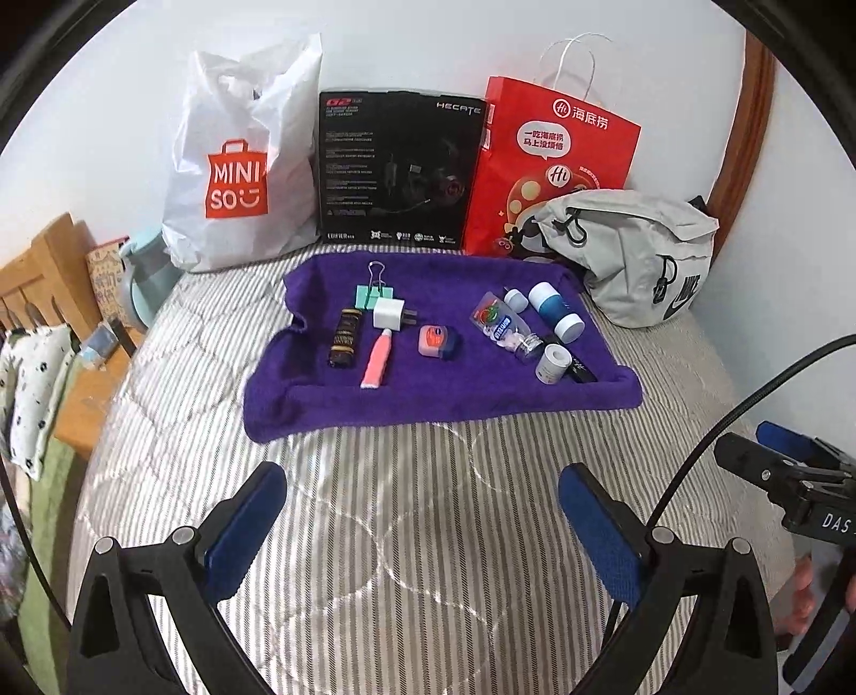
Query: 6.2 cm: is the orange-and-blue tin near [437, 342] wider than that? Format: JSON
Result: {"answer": false}
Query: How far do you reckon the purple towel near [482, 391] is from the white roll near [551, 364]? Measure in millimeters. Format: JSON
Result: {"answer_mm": 87}
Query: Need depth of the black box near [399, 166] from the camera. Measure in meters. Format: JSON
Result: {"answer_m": 0.371}
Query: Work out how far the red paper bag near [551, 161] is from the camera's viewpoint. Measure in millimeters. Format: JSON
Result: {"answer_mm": 344}
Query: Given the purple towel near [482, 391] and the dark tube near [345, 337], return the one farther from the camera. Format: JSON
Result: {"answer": "dark tube"}
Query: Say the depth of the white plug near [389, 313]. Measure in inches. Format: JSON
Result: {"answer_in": 12.9}
